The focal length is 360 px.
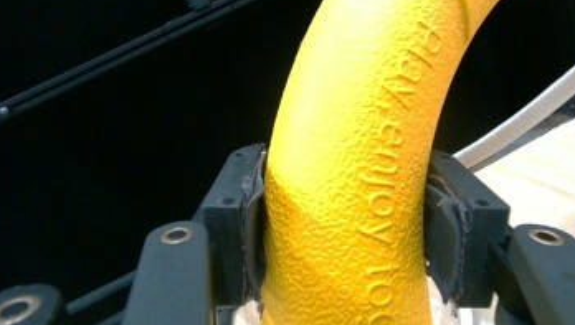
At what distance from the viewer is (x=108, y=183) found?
3.412 ft

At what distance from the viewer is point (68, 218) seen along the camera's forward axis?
1.06 meters

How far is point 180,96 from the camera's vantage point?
39.18 inches

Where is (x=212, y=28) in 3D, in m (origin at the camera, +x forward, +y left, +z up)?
(0.944, 0.195, 0.351)

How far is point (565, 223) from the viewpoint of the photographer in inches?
12.66

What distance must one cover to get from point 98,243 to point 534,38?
149.1 centimetres

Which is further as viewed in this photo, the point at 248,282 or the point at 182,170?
the point at 182,170

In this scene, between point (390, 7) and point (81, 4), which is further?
point (81, 4)

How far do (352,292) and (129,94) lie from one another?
1014 millimetres

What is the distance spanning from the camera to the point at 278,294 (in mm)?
83

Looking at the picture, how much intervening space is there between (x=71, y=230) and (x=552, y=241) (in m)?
1.22

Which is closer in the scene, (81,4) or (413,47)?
(413,47)

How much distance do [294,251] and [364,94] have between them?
0.04 metres

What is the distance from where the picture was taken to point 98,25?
92.0cm

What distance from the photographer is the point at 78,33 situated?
91.8cm

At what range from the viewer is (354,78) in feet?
0.24

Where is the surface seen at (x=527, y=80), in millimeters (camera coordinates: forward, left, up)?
(1190, -838, 288)
